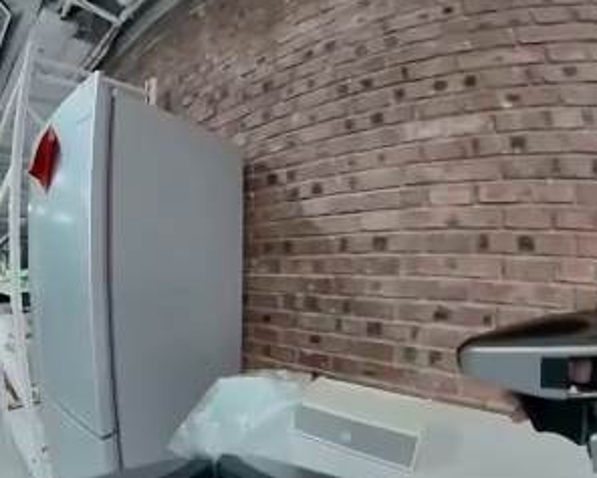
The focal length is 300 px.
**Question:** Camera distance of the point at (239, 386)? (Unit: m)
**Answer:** 0.106 meters

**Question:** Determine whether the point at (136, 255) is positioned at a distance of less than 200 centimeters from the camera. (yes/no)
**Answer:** yes

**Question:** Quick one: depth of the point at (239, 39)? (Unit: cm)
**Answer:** 121.5 centimeters

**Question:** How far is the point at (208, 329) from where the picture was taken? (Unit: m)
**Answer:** 0.830 meters

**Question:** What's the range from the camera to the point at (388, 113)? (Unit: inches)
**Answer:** 35.4 inches

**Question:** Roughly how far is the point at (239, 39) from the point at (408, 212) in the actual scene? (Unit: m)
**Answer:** 0.993 meters

